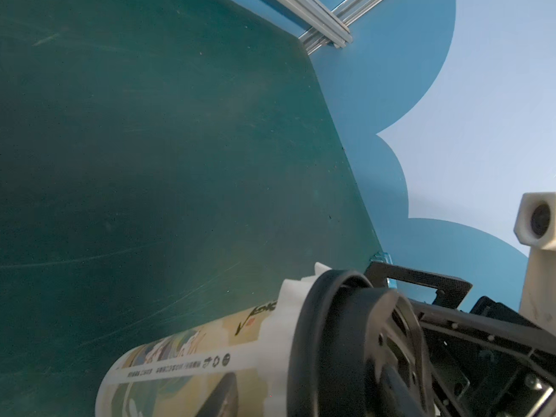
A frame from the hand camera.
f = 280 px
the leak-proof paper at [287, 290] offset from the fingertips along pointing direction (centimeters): 2.5
